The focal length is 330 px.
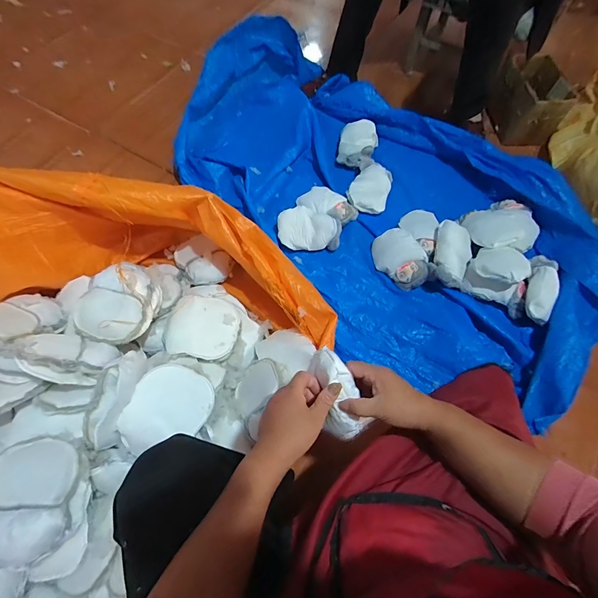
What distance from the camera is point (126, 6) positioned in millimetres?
1454

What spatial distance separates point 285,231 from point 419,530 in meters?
0.739

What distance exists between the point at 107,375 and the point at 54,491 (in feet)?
0.630

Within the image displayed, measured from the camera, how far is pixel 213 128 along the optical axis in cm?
116.8

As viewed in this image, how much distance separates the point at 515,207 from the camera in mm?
987

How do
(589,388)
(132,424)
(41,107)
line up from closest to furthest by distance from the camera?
(132,424)
(589,388)
(41,107)

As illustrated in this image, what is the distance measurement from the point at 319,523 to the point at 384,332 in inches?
21.27

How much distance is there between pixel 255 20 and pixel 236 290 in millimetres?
944

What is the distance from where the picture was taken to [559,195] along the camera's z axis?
959mm

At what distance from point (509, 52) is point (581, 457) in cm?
114.5

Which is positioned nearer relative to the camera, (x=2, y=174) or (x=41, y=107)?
(x=2, y=174)

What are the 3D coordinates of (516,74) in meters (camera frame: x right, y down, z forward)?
(0.635, -0.657, 1.013)

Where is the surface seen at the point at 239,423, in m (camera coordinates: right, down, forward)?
(-0.128, 0.266, 0.700)

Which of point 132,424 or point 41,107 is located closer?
point 132,424

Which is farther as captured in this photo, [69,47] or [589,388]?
[69,47]

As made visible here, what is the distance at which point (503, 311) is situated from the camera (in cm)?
90.2

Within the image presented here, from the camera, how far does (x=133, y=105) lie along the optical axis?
126.4cm

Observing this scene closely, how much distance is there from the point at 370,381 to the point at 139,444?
0.448 metres

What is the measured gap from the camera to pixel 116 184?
695 millimetres

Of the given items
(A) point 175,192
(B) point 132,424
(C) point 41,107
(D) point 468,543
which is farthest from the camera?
(C) point 41,107

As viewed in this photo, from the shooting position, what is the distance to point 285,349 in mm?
743

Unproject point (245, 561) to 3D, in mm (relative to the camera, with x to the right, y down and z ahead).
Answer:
(-55, 268, 330)

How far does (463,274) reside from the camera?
34.84 inches
